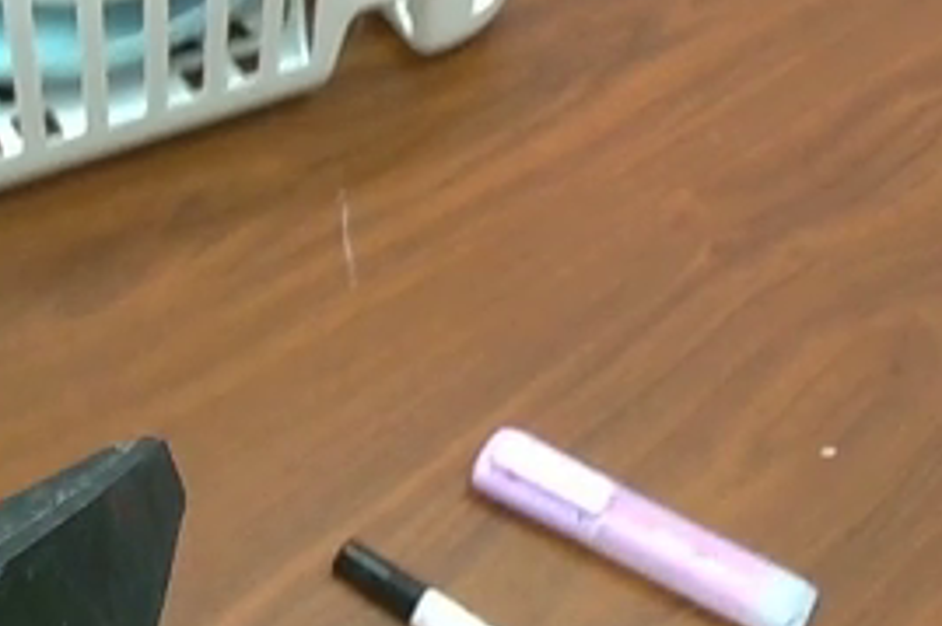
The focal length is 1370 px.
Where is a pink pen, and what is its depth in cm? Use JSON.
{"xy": [537, 480], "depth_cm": 44.2}
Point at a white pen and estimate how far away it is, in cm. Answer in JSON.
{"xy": [404, 596], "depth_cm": 41.4}
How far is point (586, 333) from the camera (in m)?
0.504
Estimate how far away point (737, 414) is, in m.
0.494
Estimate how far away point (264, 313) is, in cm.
47.9
